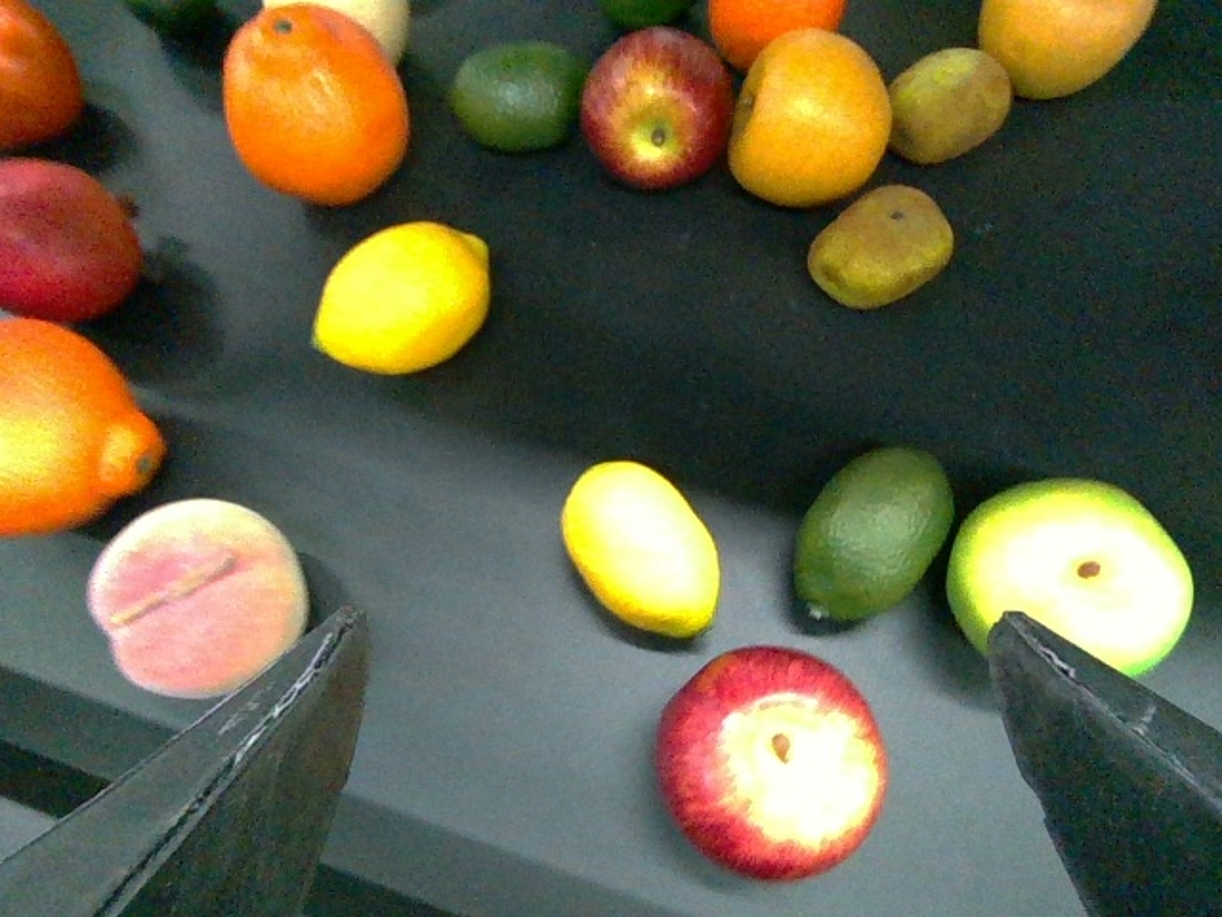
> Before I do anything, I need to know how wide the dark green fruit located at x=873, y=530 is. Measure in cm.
Approximately 5.4 centimeters
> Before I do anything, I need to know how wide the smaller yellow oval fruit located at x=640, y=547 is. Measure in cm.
Approximately 5.7 centimeters
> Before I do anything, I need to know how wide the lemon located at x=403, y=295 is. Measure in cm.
Approximately 7.4 centimeters
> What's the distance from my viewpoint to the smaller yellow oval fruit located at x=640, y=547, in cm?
Approximately 31.7 centimeters
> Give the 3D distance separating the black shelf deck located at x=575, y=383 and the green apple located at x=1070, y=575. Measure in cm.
Approximately 23.8 centimeters
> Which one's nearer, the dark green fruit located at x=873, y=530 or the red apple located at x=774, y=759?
The red apple
